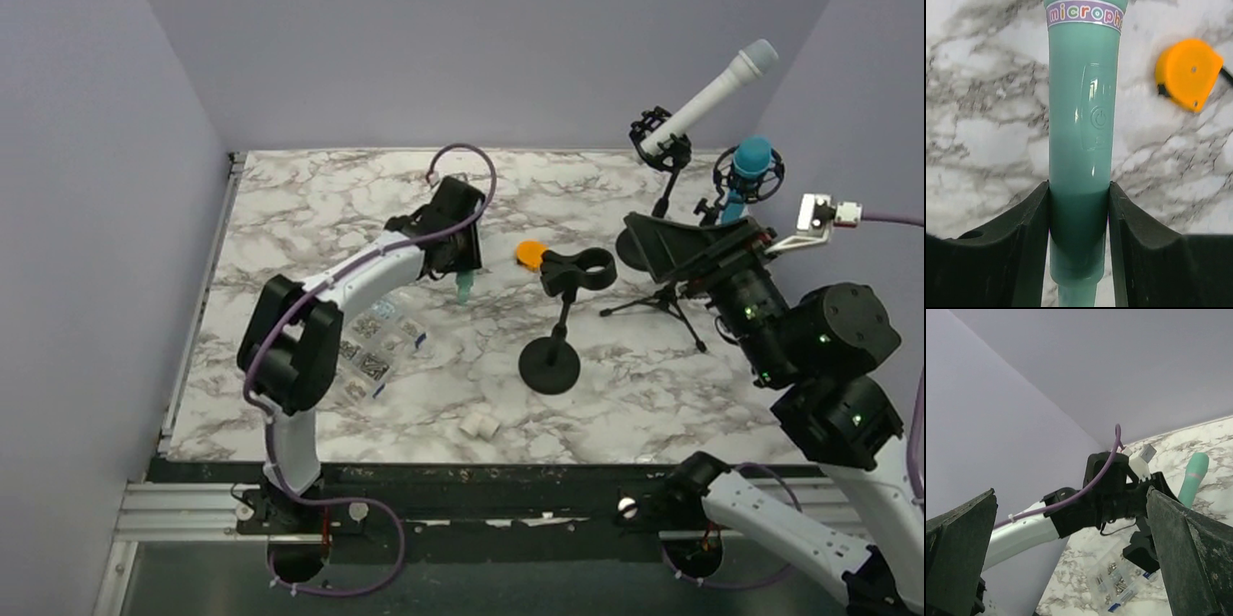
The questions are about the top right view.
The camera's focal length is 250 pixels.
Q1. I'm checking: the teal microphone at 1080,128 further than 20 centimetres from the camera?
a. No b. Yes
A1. a.

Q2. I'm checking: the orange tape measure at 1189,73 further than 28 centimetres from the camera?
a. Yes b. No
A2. b.

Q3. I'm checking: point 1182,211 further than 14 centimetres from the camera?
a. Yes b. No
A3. a.

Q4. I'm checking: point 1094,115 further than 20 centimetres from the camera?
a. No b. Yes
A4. a.

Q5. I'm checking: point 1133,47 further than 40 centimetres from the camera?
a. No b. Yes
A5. a.

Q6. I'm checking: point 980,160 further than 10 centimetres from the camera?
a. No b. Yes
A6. b.

